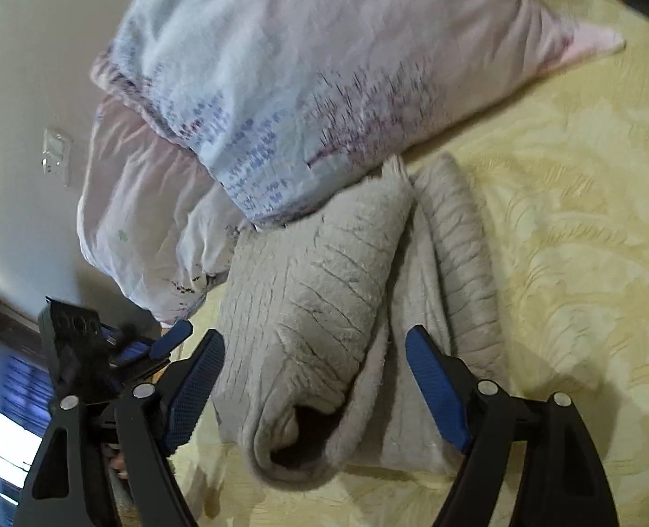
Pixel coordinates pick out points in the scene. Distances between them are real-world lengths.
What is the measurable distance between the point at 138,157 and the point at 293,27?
0.977 feet

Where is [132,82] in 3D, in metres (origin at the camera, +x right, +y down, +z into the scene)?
(-0.262, -0.247, 0.266)

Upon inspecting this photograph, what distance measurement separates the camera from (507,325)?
130mm

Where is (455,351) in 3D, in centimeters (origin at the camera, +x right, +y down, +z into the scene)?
(6.6, 4.4, 12.9)

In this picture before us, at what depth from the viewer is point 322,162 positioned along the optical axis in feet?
0.81

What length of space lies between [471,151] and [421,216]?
0.08m

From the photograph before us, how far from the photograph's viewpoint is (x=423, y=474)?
12.4 cm

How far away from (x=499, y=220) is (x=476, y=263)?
40mm

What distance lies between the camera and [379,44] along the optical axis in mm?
151

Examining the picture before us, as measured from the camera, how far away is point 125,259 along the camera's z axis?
17.23 inches

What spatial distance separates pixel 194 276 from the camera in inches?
18.53

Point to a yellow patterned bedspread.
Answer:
(584, 196)

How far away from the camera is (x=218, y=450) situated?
0.28m

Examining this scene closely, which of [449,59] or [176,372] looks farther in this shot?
[449,59]

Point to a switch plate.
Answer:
(55, 155)

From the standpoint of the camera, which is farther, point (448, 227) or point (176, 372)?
point (448, 227)

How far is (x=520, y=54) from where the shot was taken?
13.2 centimetres

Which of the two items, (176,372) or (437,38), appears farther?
(437,38)

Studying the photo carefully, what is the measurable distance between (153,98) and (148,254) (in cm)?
27.2
